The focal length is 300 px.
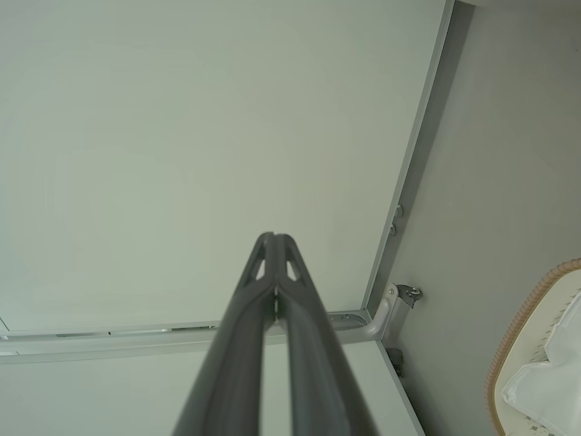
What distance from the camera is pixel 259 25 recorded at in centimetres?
61.0

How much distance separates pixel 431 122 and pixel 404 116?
0.109 meters

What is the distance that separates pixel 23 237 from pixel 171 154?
461 millimetres

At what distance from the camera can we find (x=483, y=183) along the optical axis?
67.6 centimetres

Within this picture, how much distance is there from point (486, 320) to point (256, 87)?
0.712 meters

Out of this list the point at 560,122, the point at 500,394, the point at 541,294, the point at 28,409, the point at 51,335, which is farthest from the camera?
the point at 51,335

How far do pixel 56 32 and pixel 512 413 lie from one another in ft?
3.254

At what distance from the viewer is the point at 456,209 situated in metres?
0.755

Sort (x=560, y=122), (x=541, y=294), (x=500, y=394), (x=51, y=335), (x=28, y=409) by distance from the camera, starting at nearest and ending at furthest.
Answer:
1. (x=541, y=294)
2. (x=500, y=394)
3. (x=560, y=122)
4. (x=28, y=409)
5. (x=51, y=335)

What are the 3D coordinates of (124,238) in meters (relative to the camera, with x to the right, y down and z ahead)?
(-0.451, 0.053, 0.774)

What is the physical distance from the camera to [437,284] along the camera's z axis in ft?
2.702

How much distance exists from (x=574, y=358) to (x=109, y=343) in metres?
1.118

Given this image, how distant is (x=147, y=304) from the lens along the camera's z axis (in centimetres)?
91.2

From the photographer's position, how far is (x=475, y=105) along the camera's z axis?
0.693 metres

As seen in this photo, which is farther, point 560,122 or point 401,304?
point 401,304

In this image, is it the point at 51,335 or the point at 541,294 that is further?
the point at 51,335

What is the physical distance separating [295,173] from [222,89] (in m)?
0.261

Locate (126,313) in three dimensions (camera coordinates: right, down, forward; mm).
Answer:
(-538, 313, 916)

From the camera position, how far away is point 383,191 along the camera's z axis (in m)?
0.869

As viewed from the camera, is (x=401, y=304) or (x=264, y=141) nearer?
(x=264, y=141)

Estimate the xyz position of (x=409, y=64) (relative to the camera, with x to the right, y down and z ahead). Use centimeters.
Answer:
(26.1, -33.8, 70.3)

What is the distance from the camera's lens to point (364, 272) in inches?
40.69

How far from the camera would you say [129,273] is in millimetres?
837
